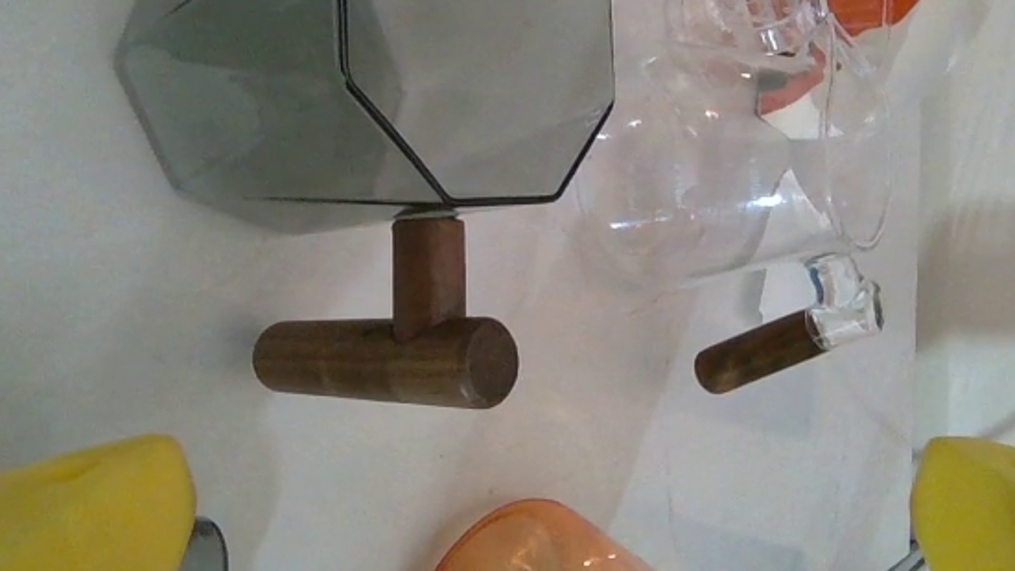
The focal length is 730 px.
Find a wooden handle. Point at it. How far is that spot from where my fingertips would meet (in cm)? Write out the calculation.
Where the fingertips would meet: pixel (552, 473), depth ≈ 9.4 cm
Wooden handle: pixel (780, 343), depth ≈ 31.1 cm
Ahead = object depth - fingertip depth = 31.1 - 9.4 = 21.7 cm
Right of the fingertips ≈ 10.2 cm
Down from the fingertips ≈ 2.5 cm
Total distance = √(ahead² + right² + down²) = √(21.7² + 10.2² + 2.5²) = 24.1 cm
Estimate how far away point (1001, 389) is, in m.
0.689
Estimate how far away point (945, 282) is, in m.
0.729
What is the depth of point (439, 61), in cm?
14.2
